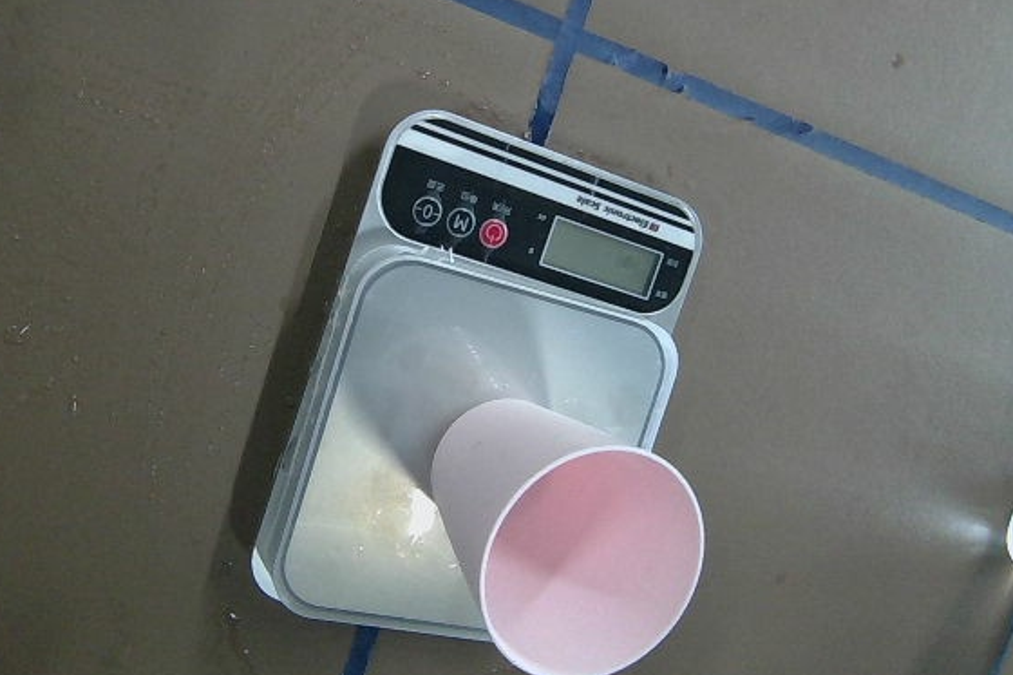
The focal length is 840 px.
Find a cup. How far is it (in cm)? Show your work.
Location: (572, 525)
Opposite edges: (522, 400), (633, 662)
Apparent span = sqrt((633 - 522)^2 + (662 - 400)^2) = 285 px
Real span ≈ 9.7 cm
Depth = focal length * real span / apparent span = 840 * 9.7 / 285 = 28.6 cm
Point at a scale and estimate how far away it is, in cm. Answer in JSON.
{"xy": [516, 272], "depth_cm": 34.7}
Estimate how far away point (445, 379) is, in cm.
33.4
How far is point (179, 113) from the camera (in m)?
0.318
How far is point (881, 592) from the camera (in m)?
0.464
